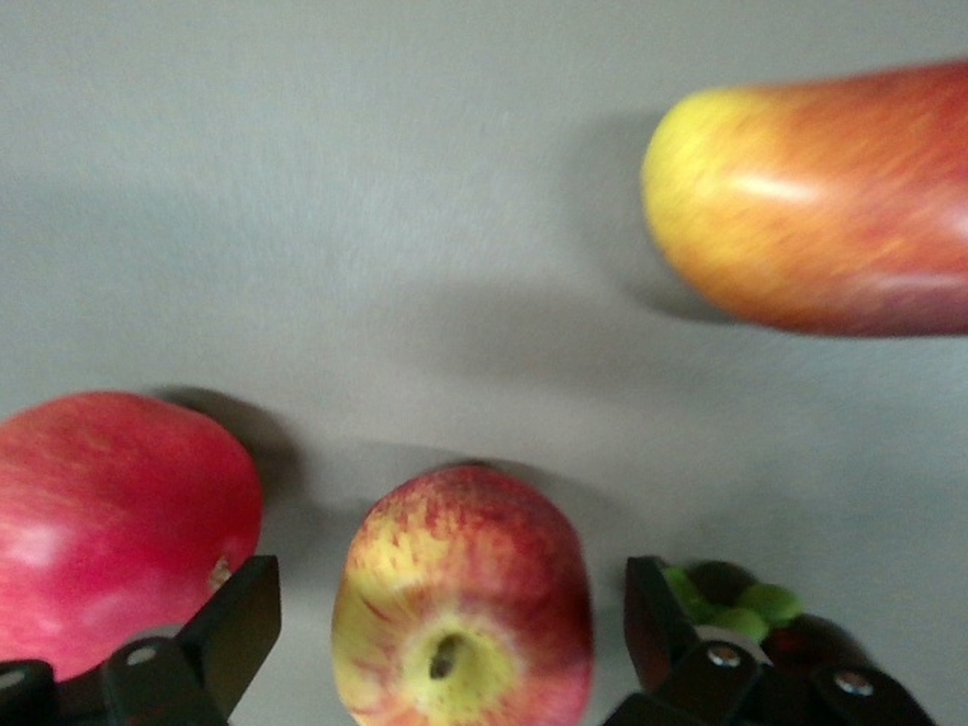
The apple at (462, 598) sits 34 millimeters from the gripper's fingertips.
